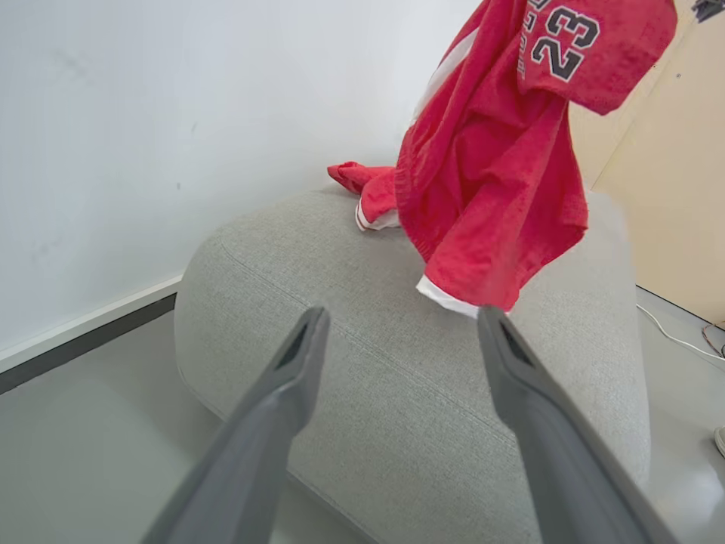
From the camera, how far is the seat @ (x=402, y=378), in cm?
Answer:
33.7 centimetres.
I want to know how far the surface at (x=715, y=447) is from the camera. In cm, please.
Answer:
81.4 centimetres.
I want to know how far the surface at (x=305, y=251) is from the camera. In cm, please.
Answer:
41.8 centimetres.
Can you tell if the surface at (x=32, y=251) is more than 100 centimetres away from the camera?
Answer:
Nope.
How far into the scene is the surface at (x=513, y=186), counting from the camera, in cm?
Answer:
27.1 centimetres.
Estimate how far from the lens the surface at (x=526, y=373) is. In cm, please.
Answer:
7.6 centimetres.
